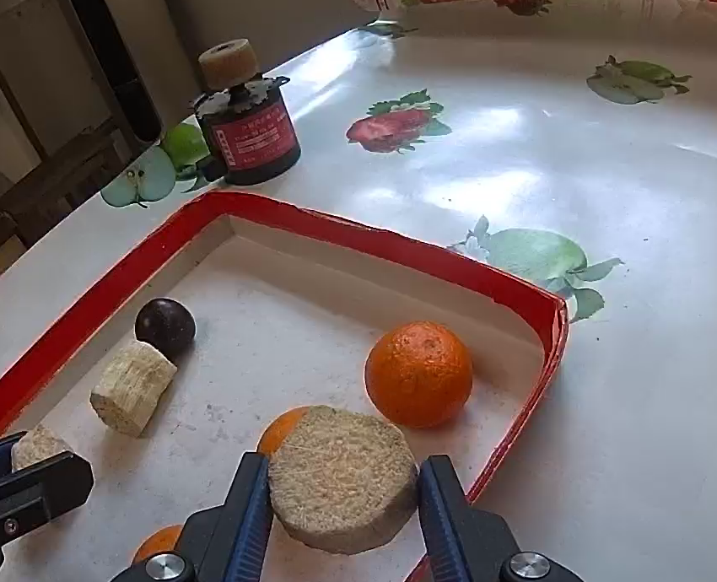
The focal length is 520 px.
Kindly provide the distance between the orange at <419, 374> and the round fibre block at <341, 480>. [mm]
around 57 mm

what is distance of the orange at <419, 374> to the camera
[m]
around 0.162 m

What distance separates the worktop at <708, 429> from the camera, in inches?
around 6.0 in

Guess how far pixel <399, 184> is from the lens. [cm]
around 29.6 cm

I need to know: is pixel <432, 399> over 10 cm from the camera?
yes

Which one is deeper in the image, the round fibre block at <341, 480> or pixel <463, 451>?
pixel <463, 451>

